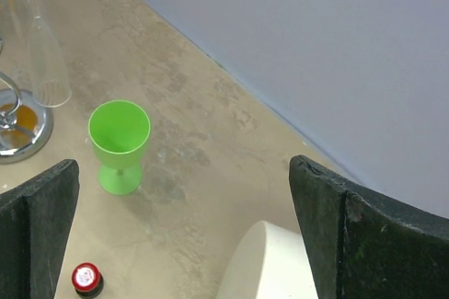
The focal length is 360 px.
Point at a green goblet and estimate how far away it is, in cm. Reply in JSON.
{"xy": [120, 122], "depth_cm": 53.6}
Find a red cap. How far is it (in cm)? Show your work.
Location: (85, 275)
Edge pixels: (72, 276), (99, 276)
Apparent span = 99 - 72 = 27 px
Physical span ≈ 3.5 cm
Distance from the camera = focal length · physical span / apparent span = 360 · 3.5 / 27 = 46.7 cm
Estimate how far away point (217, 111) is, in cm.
73.0
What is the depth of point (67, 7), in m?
0.82
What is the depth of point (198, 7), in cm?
76.8
